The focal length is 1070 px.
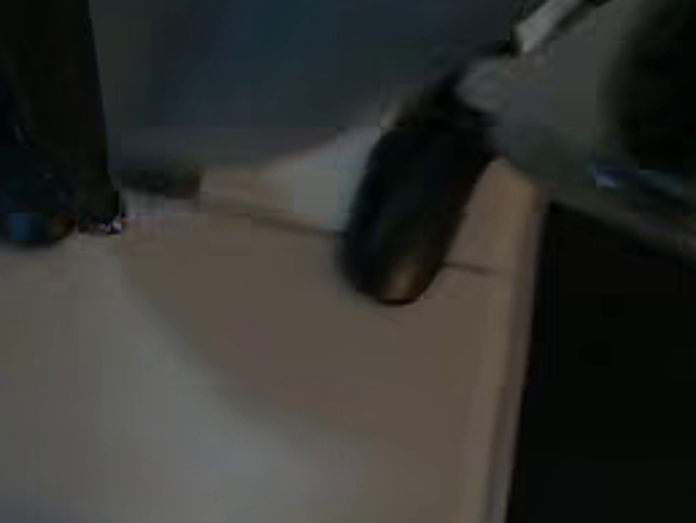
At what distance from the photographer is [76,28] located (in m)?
0.10

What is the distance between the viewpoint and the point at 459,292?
698 mm

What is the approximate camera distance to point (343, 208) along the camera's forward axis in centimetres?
67.0

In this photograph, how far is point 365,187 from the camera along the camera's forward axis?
66.3cm

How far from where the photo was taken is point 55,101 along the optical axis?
0.305ft

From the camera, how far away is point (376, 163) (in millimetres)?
670

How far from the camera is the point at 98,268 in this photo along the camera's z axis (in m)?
0.62

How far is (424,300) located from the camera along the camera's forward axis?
692mm

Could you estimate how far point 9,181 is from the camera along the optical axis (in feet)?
0.31
